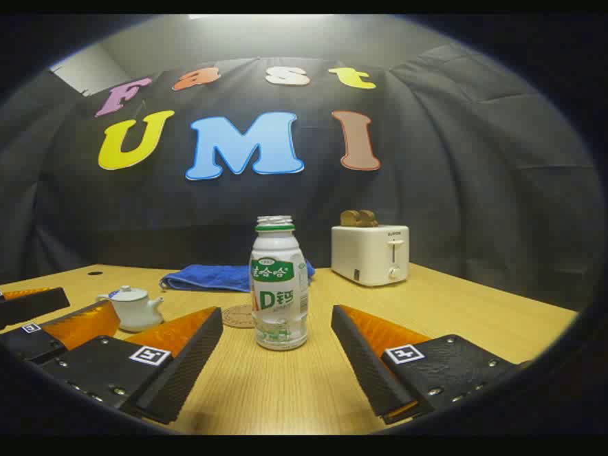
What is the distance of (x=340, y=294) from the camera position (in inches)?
16.10

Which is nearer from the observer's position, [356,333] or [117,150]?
[356,333]

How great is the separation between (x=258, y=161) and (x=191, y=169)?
21.2 centimetres

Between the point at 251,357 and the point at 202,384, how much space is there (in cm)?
7.2

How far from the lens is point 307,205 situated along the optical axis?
2.067 feet

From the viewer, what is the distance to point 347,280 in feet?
1.653

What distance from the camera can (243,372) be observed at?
0.505ft

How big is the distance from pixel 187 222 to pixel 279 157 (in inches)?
14.36

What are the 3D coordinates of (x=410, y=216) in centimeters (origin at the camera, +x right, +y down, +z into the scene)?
(39.9, -5.5, 68.6)

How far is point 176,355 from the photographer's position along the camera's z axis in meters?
0.063

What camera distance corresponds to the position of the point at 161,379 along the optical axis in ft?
0.136

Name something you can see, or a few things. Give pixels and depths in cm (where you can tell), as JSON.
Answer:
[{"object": "round coaster", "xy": [239, 317]}, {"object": "white toaster", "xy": [371, 254], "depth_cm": 43.8}, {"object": "folded blue towel", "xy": [215, 278], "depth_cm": 43.2}, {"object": "water bottle", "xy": [279, 287]}]

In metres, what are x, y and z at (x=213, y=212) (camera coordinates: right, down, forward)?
(-0.268, -0.055, 0.584)

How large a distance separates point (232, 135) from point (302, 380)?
68.3 centimetres

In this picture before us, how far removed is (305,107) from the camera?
1.941 feet

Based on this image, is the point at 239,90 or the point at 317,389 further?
the point at 239,90

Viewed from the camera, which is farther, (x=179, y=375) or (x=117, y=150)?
(x=117, y=150)

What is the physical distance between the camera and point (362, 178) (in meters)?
0.650
